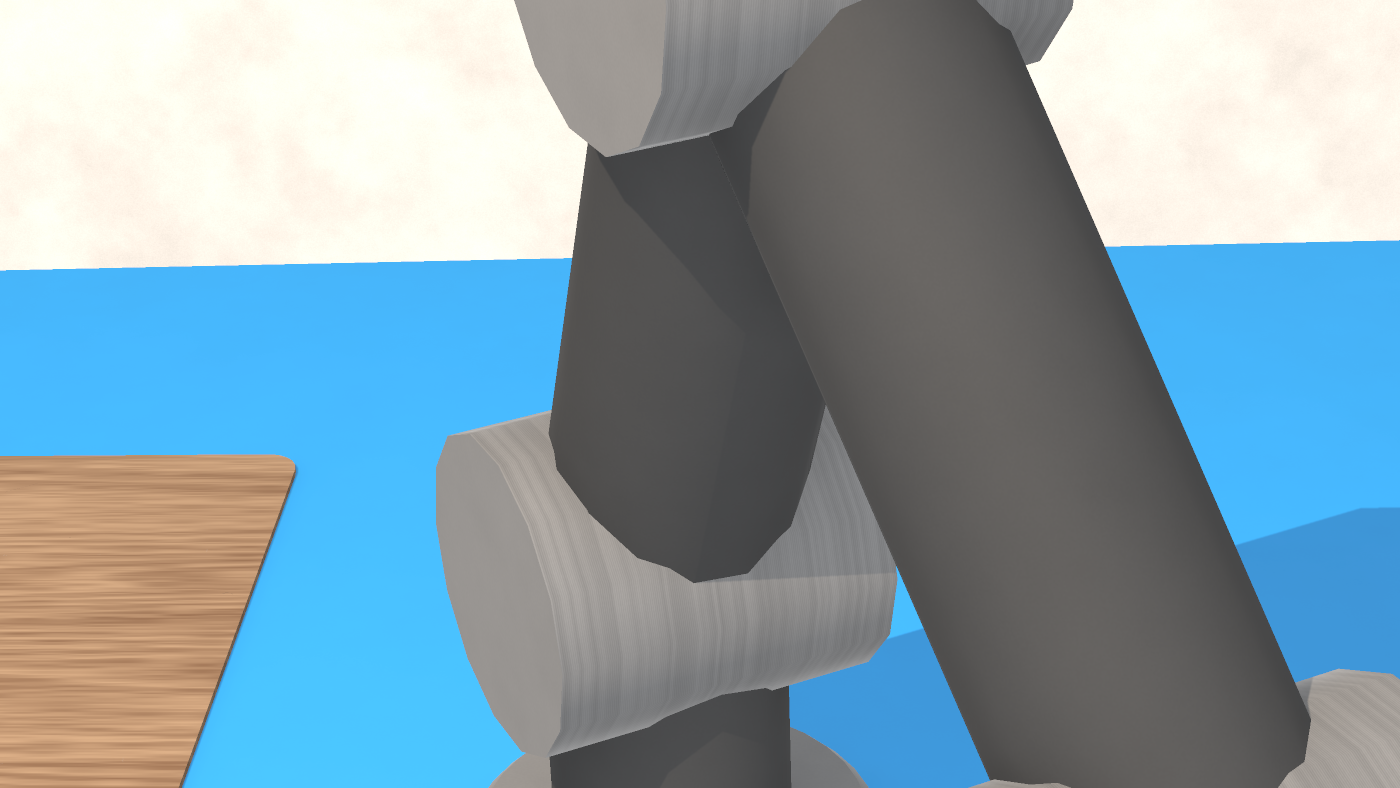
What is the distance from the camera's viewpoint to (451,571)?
943mm

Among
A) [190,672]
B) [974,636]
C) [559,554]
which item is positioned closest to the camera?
[974,636]

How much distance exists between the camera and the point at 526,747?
2.988ft

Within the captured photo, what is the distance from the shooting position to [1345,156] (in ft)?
5.094

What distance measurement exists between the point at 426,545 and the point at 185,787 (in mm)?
192

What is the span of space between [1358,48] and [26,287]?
2.385 ft

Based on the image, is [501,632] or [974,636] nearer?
[974,636]

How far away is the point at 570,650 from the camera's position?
858 mm

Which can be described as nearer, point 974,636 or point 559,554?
point 974,636

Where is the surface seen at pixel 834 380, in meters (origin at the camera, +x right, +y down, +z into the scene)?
(0.034, -0.003, 0.716)

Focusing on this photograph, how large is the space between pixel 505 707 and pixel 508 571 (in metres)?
0.060

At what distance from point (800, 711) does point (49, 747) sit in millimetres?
291

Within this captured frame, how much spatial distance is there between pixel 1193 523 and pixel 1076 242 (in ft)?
0.252

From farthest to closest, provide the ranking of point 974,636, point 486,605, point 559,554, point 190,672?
point 190,672 > point 486,605 > point 559,554 > point 974,636

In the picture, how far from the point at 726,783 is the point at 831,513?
102mm

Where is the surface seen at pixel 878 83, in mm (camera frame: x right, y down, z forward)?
(44, -77, 691)

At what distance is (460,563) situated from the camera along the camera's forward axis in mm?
931

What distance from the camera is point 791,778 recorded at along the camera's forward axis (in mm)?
991

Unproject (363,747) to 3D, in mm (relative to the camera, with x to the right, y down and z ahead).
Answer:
(-130, 136, 1079)

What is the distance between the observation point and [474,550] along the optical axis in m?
0.913

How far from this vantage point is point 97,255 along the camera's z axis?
5.244 ft

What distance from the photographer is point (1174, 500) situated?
703mm
